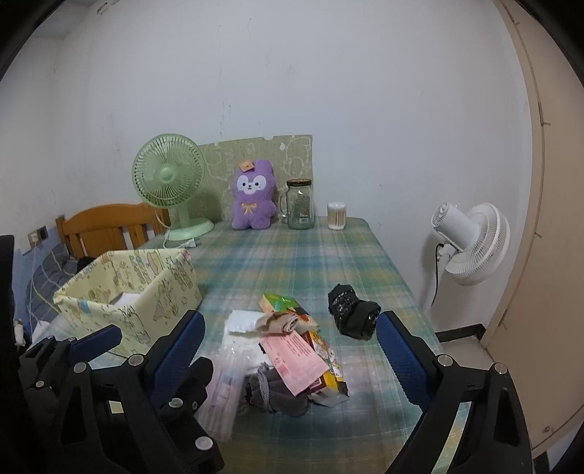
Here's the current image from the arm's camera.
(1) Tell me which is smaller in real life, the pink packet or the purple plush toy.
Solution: the pink packet
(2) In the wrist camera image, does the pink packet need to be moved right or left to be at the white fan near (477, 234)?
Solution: right
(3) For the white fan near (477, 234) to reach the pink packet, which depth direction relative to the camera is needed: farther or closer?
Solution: closer
